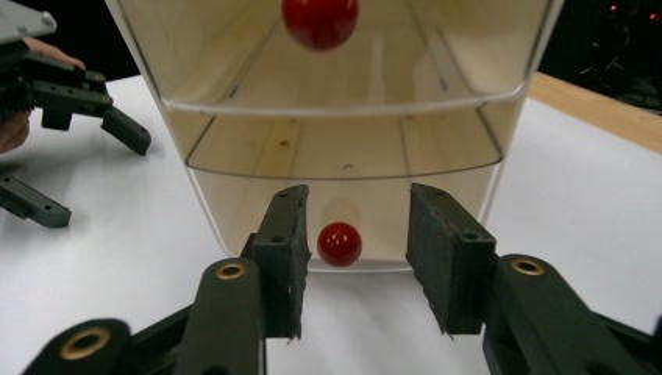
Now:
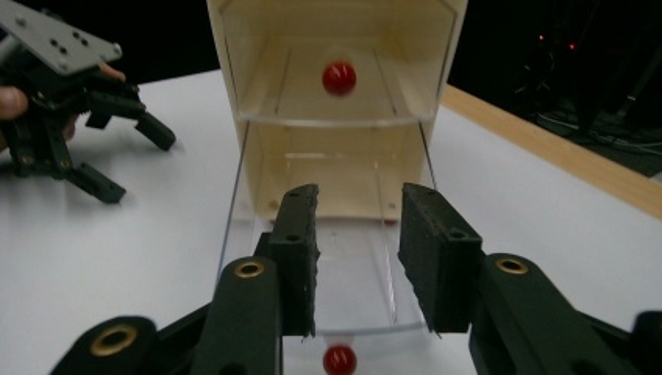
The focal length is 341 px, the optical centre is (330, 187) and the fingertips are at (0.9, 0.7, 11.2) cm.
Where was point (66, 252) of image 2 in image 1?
out of view
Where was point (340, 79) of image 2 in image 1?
[314, 9]
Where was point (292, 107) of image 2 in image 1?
[266, 89]
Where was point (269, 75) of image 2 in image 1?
[240, 42]
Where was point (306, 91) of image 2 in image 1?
[293, 66]
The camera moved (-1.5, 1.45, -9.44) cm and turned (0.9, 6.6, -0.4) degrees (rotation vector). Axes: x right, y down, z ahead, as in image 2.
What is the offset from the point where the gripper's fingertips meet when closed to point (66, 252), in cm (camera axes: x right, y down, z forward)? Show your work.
Match in image 1: out of view, so can't triangulate
Depth ≈ 25.7 cm
Right of the camera ≈ -20.2 cm
Down from the camera ≈ 5.0 cm
Offset = (right, down, depth) - fingertips = (-20.2, 5.0, 25.7) - (0.9, 0.7, 11.2) = (-21.1, 4.3, 14.5) cm
Would the fingertips close on that exact spot? no
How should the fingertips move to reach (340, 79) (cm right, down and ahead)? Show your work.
Match in image 1: (314, 9)
Lens distortion: small
Without the rotation = (314, 9) rotated by (-0.9, -6.6, 0.4) degrees = (276, 13)
Disparity in y = 13 - 79 = -66 px
Pixels from centre = 13 - 187 = -174 px
Depth = (focal length · move down - pixels from centre · move ahead) / disparity = (341 · 1.45 - (-174) · (-9.44)) / (-66) = (494.45 - 1642.56) / (-66) = -1148.11 / (-66) = 17.4 cm
Right of the camera = (x - centre x) · depth / focal length = (340 - 330) · 17.4 / 341 = 0.5 cm
Down from the camera = (y - centre y) · depth / focal length = (79 - 187) · 17.4 / 341 = -5.5 cm
Offset = (right, down, depth) - fingertips = (0.5, -5.5, 17.4) - (0.9, 0.7, 11.2) = (-0.4, -6.2, 6.2) cm
Would the fingertips close on that exact spot? no
